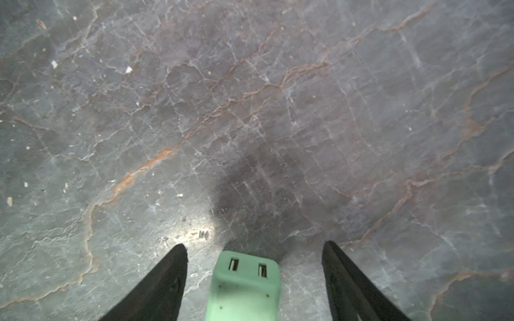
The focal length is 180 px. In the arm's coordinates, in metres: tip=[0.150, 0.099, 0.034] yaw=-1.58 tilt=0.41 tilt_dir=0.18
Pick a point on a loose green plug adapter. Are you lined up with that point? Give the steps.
Loose green plug adapter: at (244, 283)
Going straight down, the gripper lands at: (257, 232)
Gap right in the picture ≈ -0.005 m
Gap up in the picture ≈ -0.017 m
Picture right, in the arm's axes = (cos(yaw), sin(yaw)) = (cos(-1.58), sin(-1.58)) = (-0.009, -1.000)
Picture up, in the arm's axes = (-sin(yaw), cos(yaw)) = (1.000, -0.009)
Move = gap right · picture right + gap up · picture up = -0.005 · (-0.009, -1.000) + (-0.017) · (1.000, -0.009) = (-0.017, 0.005) m
Goal = tip + move = (0.150, 0.099) + (-0.017, 0.005) = (0.133, 0.104) m
Length of the move = √((-0.017)² + 0.005²) = 0.018 m
Lined up (within 0.02 m)? 0.018 < 0.02, so yes
